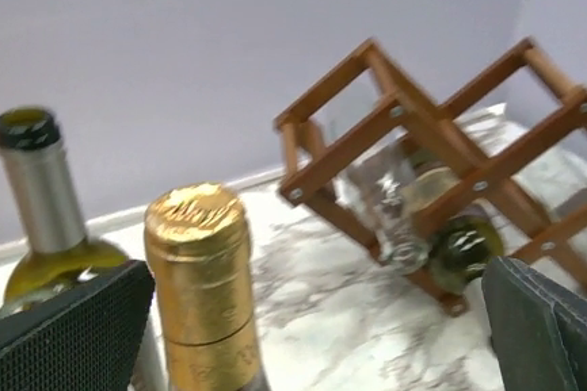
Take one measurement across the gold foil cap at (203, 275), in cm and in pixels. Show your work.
Real span ≈ 4.6 cm
Endpoints: (186, 187), (217, 341)
Span in the image = √((217 − 186)² + (341 − 187)²) = 157 px
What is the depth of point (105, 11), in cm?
58.1
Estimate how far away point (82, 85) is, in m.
0.606
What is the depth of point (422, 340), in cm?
55.0
